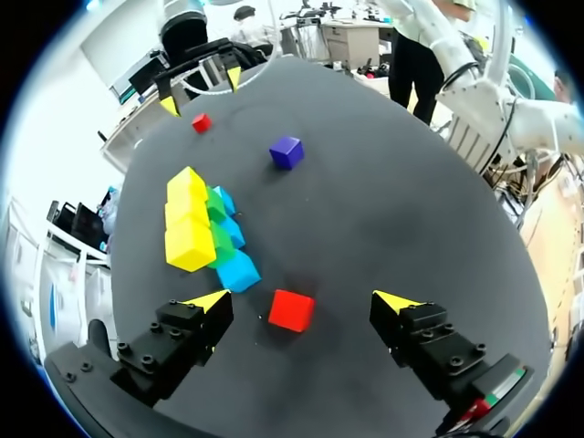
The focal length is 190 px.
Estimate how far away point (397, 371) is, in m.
0.124
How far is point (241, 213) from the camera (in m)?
0.236
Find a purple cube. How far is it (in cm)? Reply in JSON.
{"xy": [286, 152], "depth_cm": 22.4}
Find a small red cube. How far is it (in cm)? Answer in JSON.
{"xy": [290, 312], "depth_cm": 14.8}
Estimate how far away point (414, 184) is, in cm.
20.3
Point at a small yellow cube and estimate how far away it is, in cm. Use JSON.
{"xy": [189, 204], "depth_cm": 13.9}
